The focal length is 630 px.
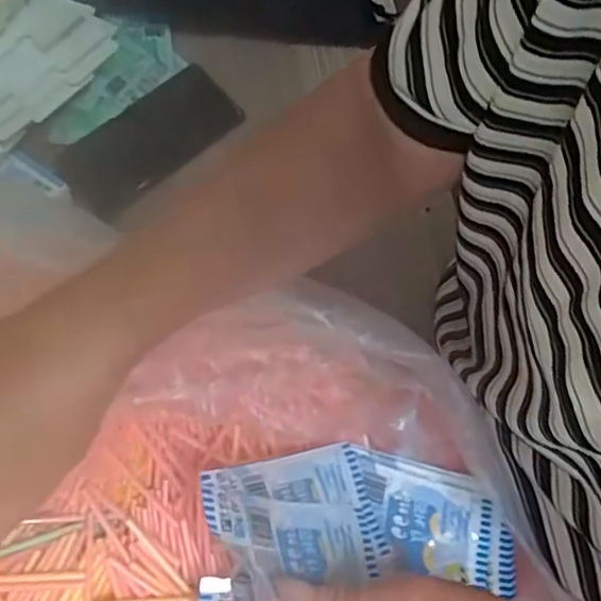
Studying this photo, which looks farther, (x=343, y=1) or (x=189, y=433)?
(x=343, y=1)

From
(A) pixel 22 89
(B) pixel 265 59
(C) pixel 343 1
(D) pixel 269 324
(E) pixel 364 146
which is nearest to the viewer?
(E) pixel 364 146

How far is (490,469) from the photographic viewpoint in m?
0.351

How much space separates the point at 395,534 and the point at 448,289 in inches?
7.93

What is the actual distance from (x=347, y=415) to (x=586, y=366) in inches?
6.41

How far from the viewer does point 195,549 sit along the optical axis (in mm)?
336

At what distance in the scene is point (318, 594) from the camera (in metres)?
0.276

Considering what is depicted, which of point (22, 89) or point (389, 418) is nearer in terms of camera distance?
point (389, 418)

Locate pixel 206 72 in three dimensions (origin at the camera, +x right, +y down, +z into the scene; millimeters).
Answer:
(-89, -217, 599)

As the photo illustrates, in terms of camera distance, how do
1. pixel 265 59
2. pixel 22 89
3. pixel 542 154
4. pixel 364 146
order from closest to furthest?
pixel 542 154 < pixel 364 146 < pixel 22 89 < pixel 265 59

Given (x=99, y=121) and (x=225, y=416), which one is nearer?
(x=225, y=416)

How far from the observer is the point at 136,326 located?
279mm

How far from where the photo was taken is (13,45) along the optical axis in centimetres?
54.5

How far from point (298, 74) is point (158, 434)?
0.396 meters

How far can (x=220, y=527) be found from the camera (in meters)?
0.287

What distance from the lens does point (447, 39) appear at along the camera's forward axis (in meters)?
0.293

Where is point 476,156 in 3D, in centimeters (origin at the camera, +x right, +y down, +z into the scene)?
(8.9, -7.3, 32.0)

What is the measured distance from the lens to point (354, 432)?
0.389 m

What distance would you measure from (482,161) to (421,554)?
0.215 m

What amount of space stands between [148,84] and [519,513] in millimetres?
477

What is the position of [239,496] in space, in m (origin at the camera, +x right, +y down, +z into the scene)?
(-0.030, 0.095, 0.305)

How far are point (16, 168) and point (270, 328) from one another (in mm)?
303

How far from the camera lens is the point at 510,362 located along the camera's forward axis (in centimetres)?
34.0
